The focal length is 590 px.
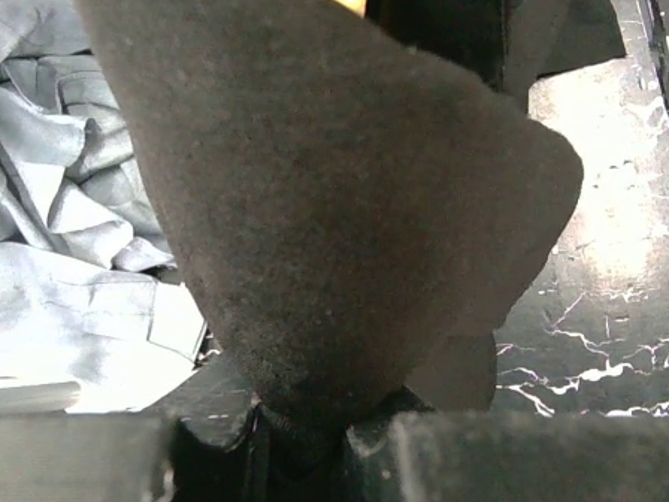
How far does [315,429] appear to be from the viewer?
8.3cm

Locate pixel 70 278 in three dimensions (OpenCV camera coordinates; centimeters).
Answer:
(-21.9, 2.3, 47.8)

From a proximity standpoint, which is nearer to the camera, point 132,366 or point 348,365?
point 348,365

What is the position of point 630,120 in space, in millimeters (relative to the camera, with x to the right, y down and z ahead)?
(224, -99, 449)

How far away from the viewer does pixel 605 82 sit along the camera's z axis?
1.490 feet

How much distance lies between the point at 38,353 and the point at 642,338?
50.5 centimetres

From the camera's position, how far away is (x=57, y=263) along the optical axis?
46.7 cm

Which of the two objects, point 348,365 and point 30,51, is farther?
point 30,51

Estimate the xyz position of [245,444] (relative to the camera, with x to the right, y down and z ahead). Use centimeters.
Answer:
(-1.0, 2.3, 6.9)

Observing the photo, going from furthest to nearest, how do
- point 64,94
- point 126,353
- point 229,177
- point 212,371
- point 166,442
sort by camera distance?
point 126,353
point 64,94
point 212,371
point 229,177
point 166,442

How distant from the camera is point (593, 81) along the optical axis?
45.6 centimetres

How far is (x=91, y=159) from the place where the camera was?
0.48 m

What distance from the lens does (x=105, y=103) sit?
488 mm

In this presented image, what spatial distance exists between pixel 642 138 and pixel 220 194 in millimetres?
455

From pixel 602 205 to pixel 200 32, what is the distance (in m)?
0.44

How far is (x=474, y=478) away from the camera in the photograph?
33 millimetres

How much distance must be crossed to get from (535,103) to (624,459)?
1.548 ft

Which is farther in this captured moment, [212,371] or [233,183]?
[212,371]

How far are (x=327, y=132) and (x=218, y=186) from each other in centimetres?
1.5

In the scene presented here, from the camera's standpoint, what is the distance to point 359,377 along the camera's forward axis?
8.1cm

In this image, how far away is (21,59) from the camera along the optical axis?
1.453 feet

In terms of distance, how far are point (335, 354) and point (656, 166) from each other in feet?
1.46

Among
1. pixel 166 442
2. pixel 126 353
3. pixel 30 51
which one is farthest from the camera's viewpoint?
pixel 126 353
